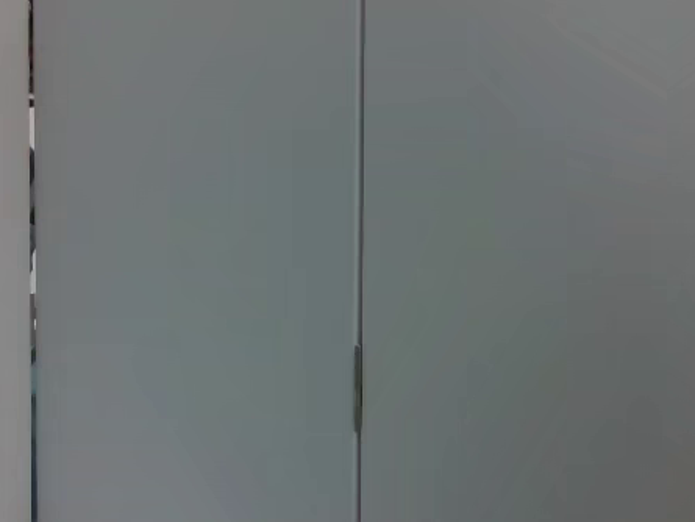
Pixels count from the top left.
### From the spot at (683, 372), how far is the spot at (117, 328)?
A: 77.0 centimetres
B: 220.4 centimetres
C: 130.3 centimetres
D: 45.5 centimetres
D: 45.5 centimetres

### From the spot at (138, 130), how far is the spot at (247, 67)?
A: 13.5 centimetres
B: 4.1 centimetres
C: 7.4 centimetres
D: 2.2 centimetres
A: 13.5 centimetres

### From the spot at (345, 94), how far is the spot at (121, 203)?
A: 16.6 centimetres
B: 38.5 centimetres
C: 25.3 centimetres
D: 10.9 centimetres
C: 25.3 centimetres

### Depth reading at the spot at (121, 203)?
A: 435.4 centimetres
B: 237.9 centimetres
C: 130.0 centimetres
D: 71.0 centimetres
D: 71.0 centimetres

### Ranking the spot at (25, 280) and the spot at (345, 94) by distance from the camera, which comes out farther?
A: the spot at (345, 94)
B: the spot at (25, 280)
B: the spot at (25, 280)

